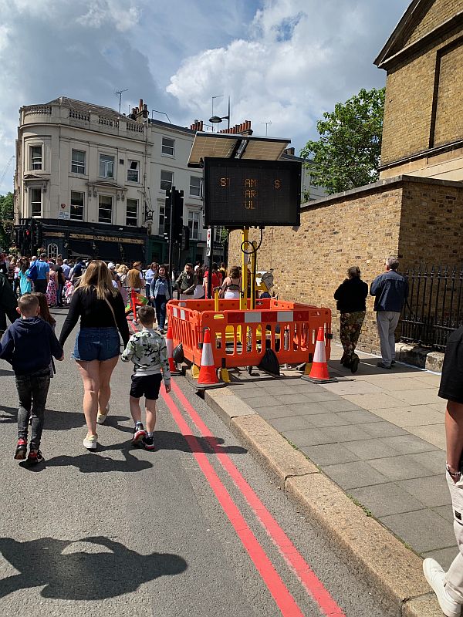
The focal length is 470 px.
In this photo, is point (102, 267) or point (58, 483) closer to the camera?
point (58, 483)

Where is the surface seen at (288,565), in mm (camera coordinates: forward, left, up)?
(2947, -360, -1612)

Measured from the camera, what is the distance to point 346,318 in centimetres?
829

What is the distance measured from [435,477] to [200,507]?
1965mm

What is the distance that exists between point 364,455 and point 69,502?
2.59 m

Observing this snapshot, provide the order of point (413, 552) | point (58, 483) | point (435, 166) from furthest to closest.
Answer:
point (435, 166)
point (58, 483)
point (413, 552)

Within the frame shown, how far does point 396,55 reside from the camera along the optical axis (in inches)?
570

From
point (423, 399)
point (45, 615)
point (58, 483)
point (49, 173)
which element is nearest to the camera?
point (45, 615)

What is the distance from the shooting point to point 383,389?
6883mm

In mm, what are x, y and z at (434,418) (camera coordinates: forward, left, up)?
(5543, -2395, -1295)

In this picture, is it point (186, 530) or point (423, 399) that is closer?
point (186, 530)

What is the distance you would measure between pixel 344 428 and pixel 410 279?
5108 millimetres

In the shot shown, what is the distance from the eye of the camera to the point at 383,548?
2.89m

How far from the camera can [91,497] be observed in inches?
146

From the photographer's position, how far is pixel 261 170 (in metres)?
7.60

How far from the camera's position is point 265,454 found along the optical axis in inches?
171

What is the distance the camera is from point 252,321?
7.39 m

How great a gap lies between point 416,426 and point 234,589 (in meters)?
3.26

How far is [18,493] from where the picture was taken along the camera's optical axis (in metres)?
3.70

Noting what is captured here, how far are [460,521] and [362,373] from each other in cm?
586

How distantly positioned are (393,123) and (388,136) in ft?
1.35

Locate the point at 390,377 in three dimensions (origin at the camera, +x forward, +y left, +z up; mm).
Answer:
(7699, -2607, -1130)

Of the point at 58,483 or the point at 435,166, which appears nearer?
the point at 58,483
